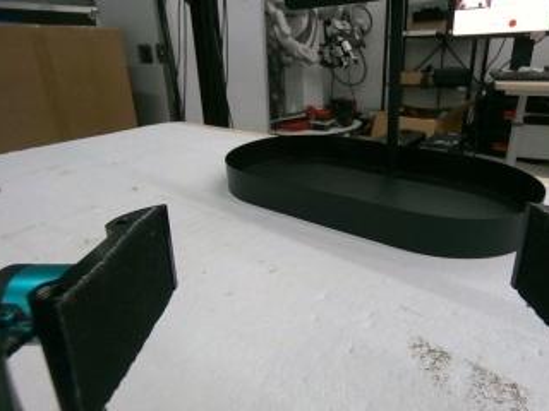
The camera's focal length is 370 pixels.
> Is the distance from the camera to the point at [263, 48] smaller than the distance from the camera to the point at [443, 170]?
no
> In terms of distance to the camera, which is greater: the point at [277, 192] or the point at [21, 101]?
the point at [21, 101]
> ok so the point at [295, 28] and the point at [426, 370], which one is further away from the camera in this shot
the point at [295, 28]
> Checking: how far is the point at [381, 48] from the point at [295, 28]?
0.98 meters
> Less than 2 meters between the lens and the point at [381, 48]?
no
